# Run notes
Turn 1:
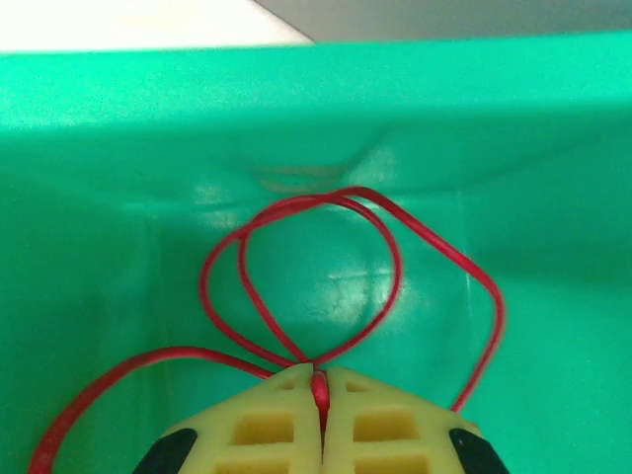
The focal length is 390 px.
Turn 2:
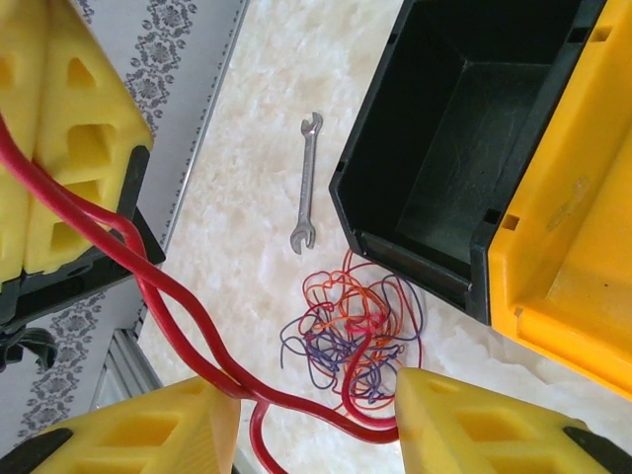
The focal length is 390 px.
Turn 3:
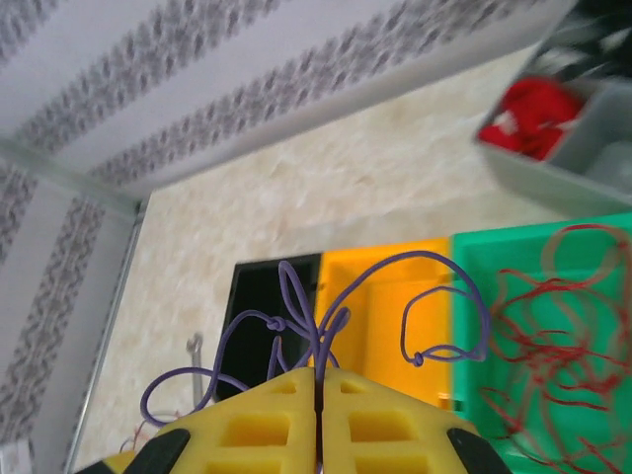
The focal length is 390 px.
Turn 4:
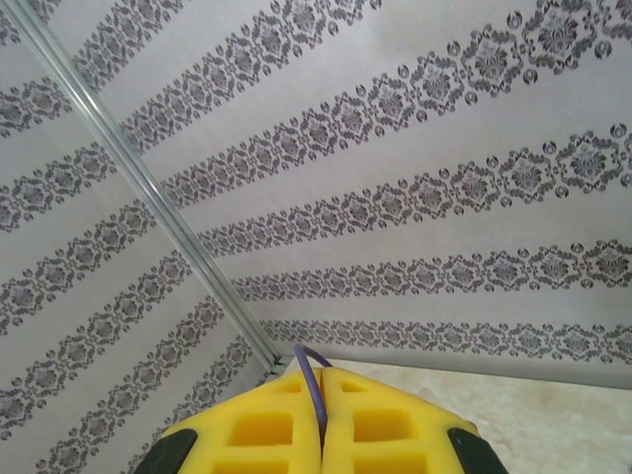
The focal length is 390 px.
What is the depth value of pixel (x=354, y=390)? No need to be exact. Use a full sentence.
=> The depth of pixel (x=354, y=390) is 8 cm.
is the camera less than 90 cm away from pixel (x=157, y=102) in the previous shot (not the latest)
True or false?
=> true
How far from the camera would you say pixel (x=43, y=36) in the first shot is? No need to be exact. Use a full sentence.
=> Pixel (x=43, y=36) in the first shot lies at roughly 12 cm from the camera.
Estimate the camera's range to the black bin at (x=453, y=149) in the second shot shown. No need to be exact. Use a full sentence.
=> The black bin at (x=453, y=149) in the second shot shown has a depth from the camera of 29 cm.
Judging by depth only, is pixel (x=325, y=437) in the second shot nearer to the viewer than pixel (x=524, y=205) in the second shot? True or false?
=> false
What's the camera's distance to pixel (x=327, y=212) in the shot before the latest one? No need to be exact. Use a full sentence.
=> The distance from the camera to pixel (x=327, y=212) in the shot before the latest one is 50 cm.
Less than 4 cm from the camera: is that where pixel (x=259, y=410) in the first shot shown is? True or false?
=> false
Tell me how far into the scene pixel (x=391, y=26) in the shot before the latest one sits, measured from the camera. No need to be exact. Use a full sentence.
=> The camera is separated from pixel (x=391, y=26) in the shot before the latest one by 42 cm.
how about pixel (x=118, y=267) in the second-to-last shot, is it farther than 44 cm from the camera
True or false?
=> true
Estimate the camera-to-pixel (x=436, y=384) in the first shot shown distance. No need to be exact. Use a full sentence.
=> In camera coordinates, pixel (x=436, y=384) in the first shot shown has a depth of 13 cm.
